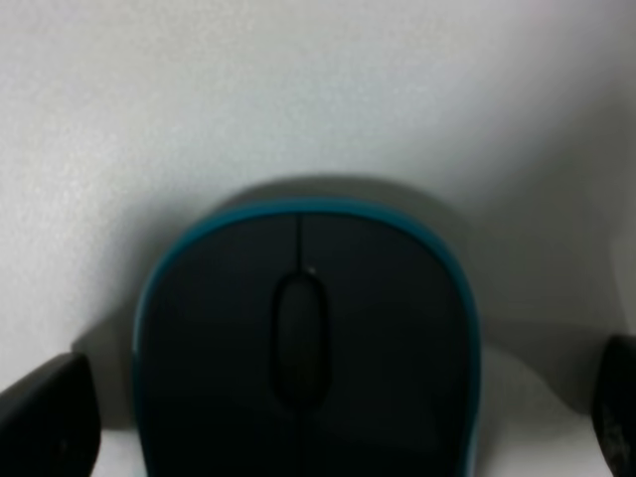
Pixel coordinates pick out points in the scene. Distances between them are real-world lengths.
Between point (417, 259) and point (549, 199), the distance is 2.8 cm.
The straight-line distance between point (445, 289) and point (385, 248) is 1.3 cm.
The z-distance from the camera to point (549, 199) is 11.0 cm.
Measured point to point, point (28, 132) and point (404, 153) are 6.6 cm apart.
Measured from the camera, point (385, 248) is 10.3 cm away.
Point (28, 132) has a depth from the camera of 10.6 cm.
